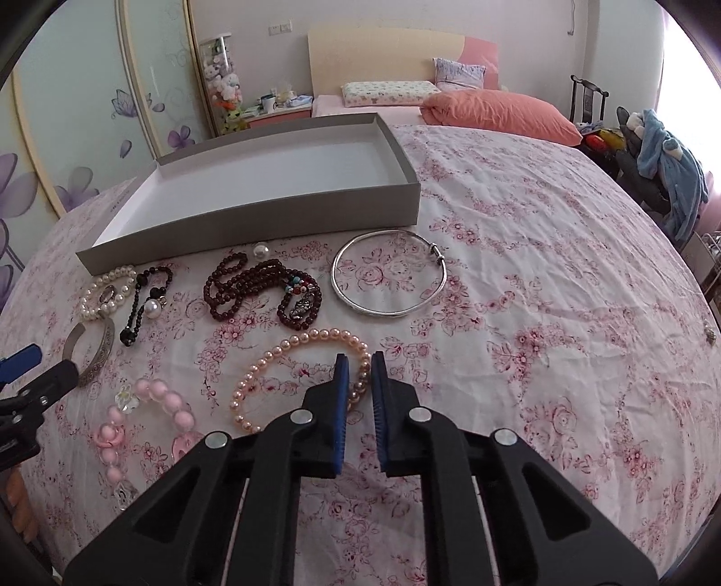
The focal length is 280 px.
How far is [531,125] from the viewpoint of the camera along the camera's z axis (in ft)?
2.774

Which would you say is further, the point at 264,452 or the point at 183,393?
the point at 183,393

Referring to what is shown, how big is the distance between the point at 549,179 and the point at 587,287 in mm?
177

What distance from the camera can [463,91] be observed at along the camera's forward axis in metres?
0.974

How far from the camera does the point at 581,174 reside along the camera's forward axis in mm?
278

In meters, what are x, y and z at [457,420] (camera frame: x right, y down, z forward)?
(0.043, 0.056, 0.108)

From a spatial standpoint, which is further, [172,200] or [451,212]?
[172,200]

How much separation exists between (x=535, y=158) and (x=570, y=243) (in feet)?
0.641

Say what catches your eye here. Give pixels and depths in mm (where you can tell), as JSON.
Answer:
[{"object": "empty grey tray", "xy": [252, 221], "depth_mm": 173}, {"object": "pink bead bracelet", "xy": [149, 419]}, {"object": "loose pearl", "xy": [260, 251], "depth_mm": 172}, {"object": "thin silver bangle", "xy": [390, 279]}, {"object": "orange pillow", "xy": [500, 114], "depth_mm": 853}, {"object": "peach pearl bracelet", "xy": [292, 373]}]

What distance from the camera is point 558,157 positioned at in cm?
31.2

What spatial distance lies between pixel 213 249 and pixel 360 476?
18.3cm

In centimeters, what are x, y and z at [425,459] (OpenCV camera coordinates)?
(1.8, 4.5, 6.4)

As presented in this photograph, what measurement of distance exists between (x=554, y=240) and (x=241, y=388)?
241mm

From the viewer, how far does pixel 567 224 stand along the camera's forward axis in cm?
19.6

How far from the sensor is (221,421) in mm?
111

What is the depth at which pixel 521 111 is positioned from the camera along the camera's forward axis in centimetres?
84.3

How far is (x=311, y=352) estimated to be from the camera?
13.5 centimetres

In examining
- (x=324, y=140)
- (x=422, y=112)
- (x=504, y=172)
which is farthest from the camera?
(x=422, y=112)
